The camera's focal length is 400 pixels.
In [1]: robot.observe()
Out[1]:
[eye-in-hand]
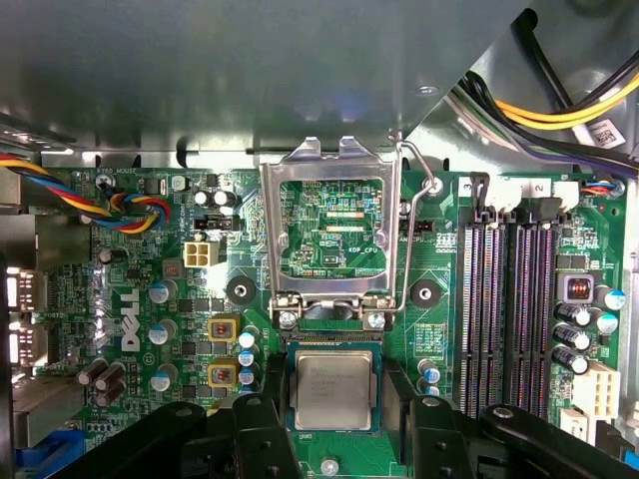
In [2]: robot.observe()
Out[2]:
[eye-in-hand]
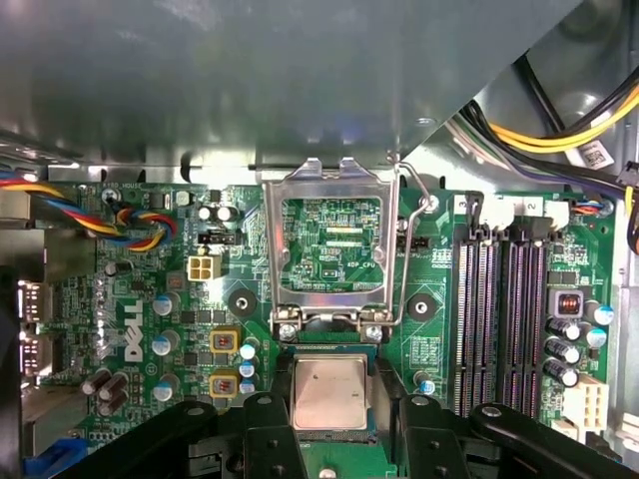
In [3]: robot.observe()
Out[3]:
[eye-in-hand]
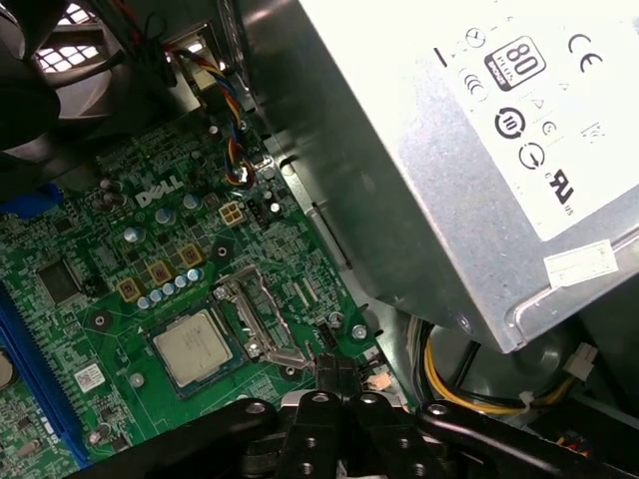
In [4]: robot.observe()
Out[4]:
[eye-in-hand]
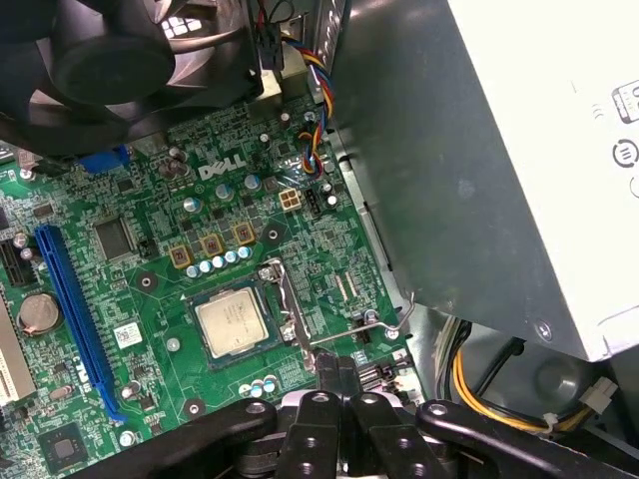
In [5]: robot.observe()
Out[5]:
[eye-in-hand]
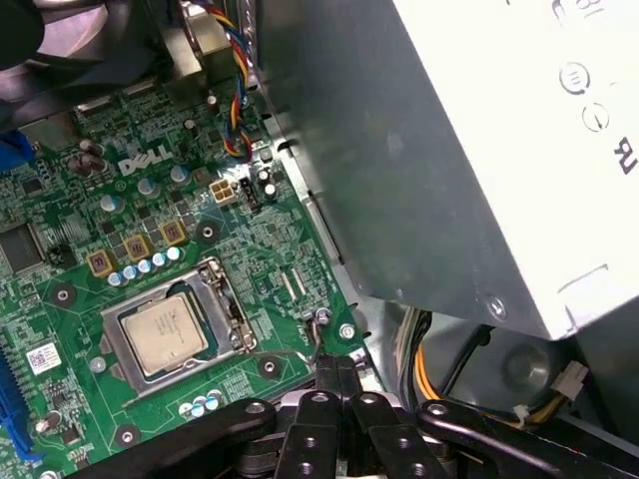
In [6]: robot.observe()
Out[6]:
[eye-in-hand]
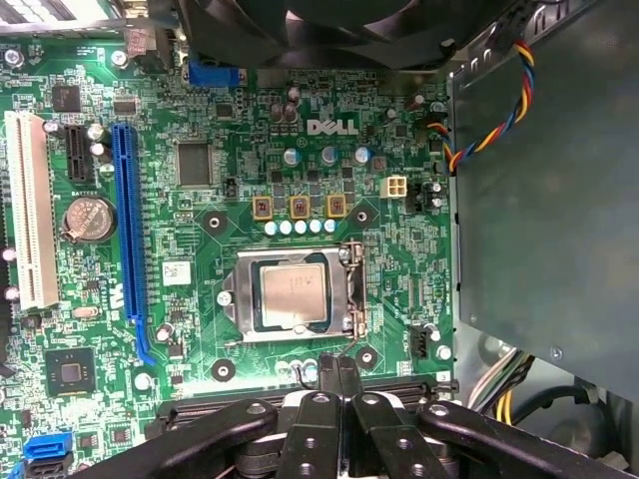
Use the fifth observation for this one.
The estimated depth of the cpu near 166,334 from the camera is 19.0 cm.
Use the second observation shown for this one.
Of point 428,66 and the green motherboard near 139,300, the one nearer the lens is point 428,66.
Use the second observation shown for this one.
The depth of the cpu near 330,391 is 15.9 cm.
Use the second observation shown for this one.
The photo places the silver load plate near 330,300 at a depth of 16.2 cm.
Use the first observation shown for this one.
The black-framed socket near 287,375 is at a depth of 15.1 cm.
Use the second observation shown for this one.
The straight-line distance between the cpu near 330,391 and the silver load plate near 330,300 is 3.6 cm.
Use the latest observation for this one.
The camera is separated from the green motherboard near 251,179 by 19.9 cm.
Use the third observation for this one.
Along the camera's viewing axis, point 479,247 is 8.1 cm out.
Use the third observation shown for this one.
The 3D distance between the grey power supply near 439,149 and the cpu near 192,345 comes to 17.3 cm.
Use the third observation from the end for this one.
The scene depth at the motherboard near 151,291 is 22.0 cm.
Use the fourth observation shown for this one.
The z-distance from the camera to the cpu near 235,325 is 21.6 cm.
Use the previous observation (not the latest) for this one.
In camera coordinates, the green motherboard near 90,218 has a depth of 19.5 cm.
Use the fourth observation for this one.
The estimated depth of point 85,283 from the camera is 21.8 cm.
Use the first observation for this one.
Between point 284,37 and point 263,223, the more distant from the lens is point 263,223.
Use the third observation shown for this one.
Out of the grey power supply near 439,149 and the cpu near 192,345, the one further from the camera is the cpu.
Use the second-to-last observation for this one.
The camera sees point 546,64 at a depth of 7.1 cm.
